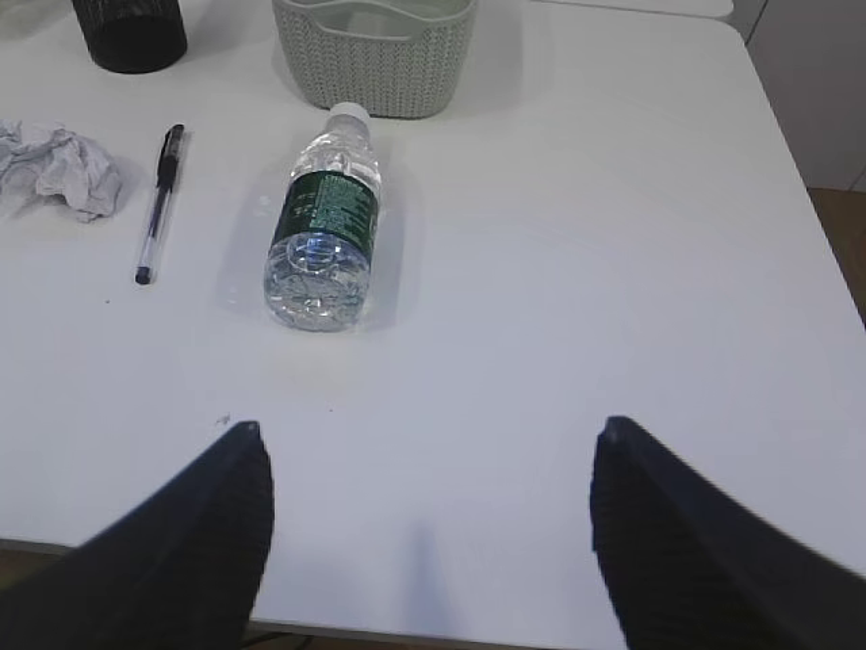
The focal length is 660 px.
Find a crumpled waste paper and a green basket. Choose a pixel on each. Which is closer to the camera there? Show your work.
Crumpled waste paper: pixel (57, 167), depth ≈ 42.9 cm
Green basket: pixel (374, 52), depth ≈ 47.9 cm
Comparison: 42.9 < 47.9
Answer: crumpled waste paper
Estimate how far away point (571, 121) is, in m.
0.551
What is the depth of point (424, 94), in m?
0.514
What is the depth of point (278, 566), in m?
0.317
